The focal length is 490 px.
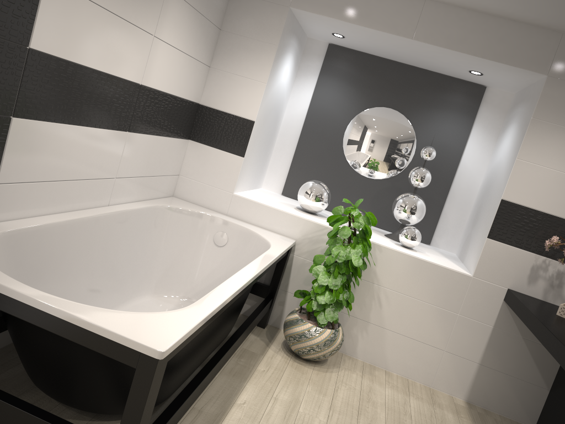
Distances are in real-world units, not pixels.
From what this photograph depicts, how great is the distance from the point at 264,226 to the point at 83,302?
1387mm

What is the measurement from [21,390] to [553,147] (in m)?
3.29

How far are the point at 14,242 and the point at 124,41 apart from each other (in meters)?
1.13

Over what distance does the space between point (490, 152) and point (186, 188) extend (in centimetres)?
249

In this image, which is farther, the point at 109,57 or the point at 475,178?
the point at 475,178

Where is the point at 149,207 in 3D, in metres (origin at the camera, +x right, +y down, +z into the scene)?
(-0.87, 0.07, 3.19)

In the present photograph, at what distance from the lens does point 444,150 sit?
4.10 metres

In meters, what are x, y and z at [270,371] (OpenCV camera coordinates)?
(-0.07, 1.06, 2.95)

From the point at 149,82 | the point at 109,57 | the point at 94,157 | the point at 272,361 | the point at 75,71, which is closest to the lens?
the point at 75,71

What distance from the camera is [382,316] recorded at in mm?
3474

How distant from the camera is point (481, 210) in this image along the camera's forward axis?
3.72 m

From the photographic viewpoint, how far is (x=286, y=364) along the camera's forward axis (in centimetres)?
311

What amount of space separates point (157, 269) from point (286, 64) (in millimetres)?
1858

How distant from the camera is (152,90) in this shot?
292cm

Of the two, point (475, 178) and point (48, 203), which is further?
point (475, 178)

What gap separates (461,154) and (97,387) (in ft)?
10.8

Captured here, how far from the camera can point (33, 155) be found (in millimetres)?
2129

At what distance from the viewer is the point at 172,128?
132 inches

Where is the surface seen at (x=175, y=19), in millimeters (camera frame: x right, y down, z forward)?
(-639, -1052, 2910)

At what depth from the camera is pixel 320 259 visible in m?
3.32

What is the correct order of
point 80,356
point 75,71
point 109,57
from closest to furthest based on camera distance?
1. point 80,356
2. point 75,71
3. point 109,57

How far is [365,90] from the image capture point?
4200 mm

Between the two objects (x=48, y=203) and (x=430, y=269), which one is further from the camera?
(x=430, y=269)
